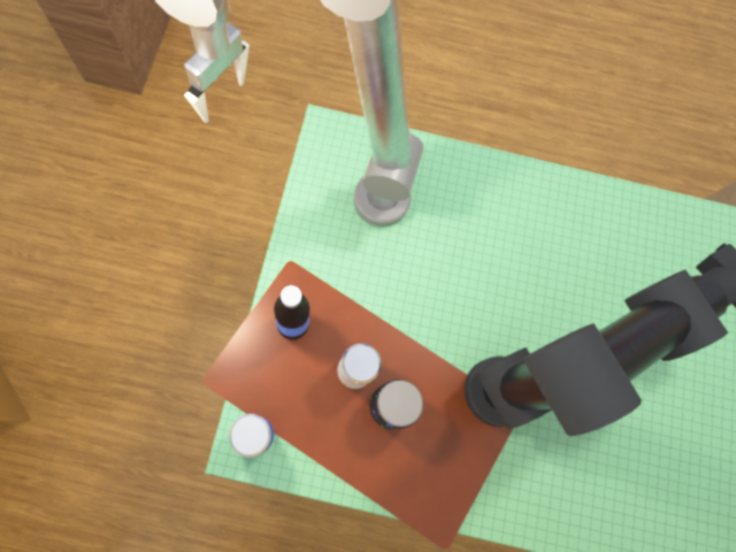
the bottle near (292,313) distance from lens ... 903 mm
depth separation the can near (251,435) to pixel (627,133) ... 1152 mm
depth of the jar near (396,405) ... 951 mm
